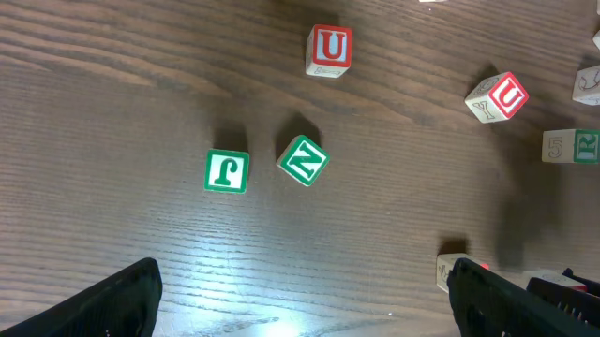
Q1. am I lined up on the green-printed cube located at (303, 160) to within 0.012 m
A1. no

Q2. If the end effector wanted to touch the block located at (497, 98), how should it shift along each of its own axes, in m? A rough figure will do.
A2. right by 0.16 m, then up by 0.01 m, then forward by 0.18 m

Q3. How much does the wrist need to advance for the fingertips to be even with the green-printed cube located at (303, 160), in m? A rough figure will do.
A3. about 0.14 m

